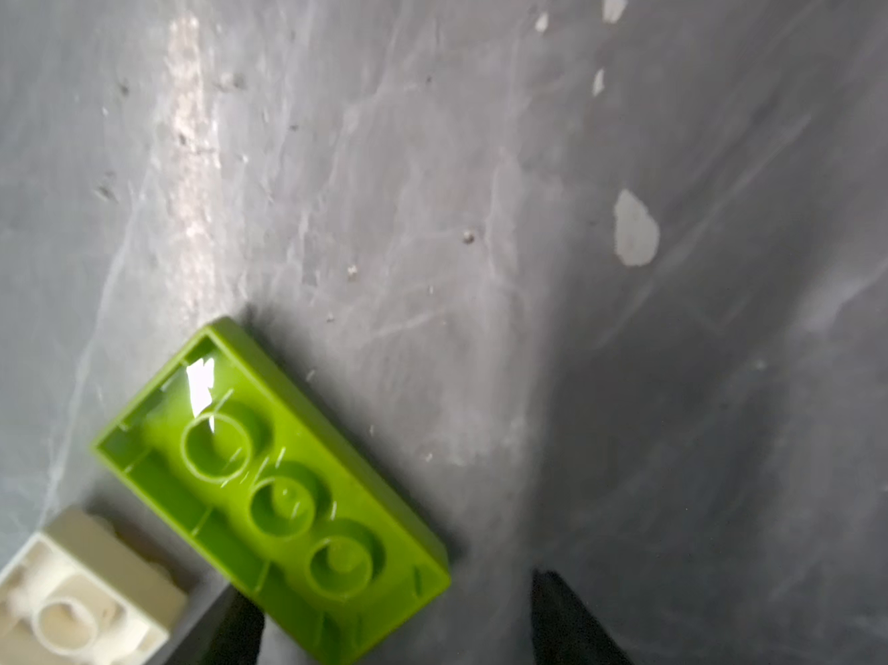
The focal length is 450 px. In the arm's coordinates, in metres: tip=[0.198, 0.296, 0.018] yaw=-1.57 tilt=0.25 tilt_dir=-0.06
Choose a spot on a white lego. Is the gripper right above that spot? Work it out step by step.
White lego: at (77, 613)
Where the gripper would land: (383, 597)
Error right in the picture ≈ -0.064 m
Error up in the picture ≈ -0.002 m
Picture right, in the arm's axes = (cos(yaw), sin(yaw)) = (cos(-1.57), sin(-1.57)) = (0.001, -1.000)
Picture up, in the arm's axes = (-sin(yaw), cos(yaw)) = (1.000, 0.001)
Move = error right · picture right + error up · picture up = -0.064 · (0.001, -1.000) + (-0.002) · (1.000, 0.001) = (-0.002, 0.064) m
New position = tip + move = (0.198, 0.296) + (-0.002, 0.064) = (0.196, 0.360) m
Distance to move = √((-0.002)² + 0.064²) = 0.064 m
Lined up (within 0.02 m)? 0.064 ≥ 0.02, so no
